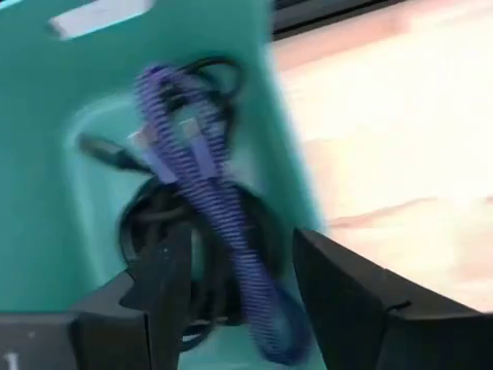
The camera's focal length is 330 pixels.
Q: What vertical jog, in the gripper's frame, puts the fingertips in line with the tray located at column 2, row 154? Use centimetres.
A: Up: 1.7cm
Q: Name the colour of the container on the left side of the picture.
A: Green, slightly teal
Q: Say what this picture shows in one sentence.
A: A blurry close-up shows a robot gripper over a green container with a purple braided cord and black cables inside.
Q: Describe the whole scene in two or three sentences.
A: A green container holds a braided purple strap or cord lying over coiled black cables. Dark gripper fingers reach in from the bottom of the view, and a pale, brightly lit wooden-looking surface is visible to the right. The image is rather blurry.
